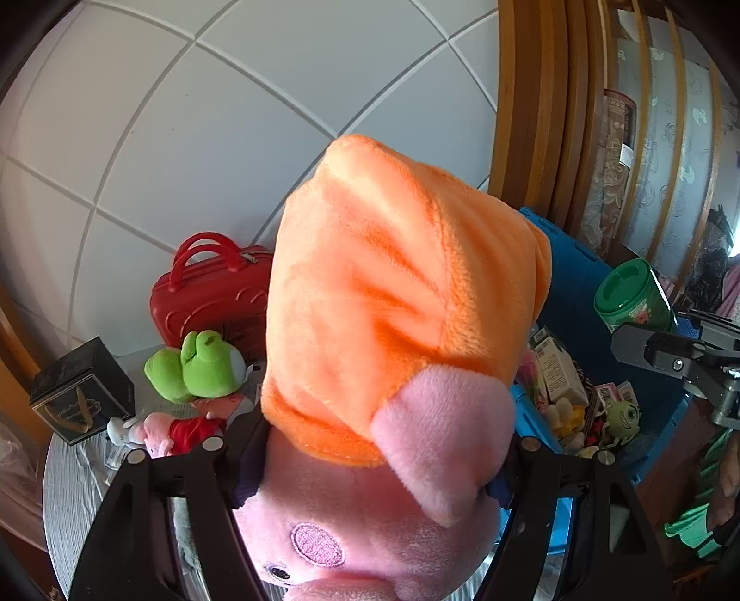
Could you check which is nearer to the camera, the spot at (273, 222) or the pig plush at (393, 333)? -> The pig plush at (393, 333).
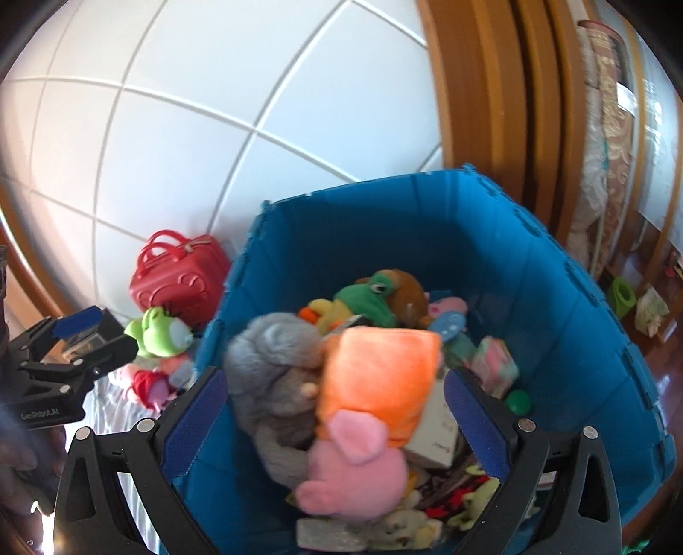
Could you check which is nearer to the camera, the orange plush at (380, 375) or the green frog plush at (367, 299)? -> The orange plush.
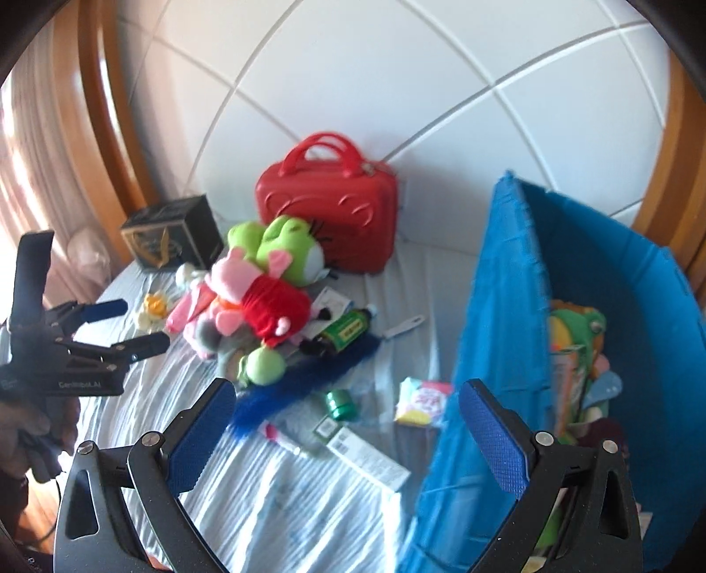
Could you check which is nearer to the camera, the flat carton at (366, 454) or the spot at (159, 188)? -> The flat carton at (366, 454).
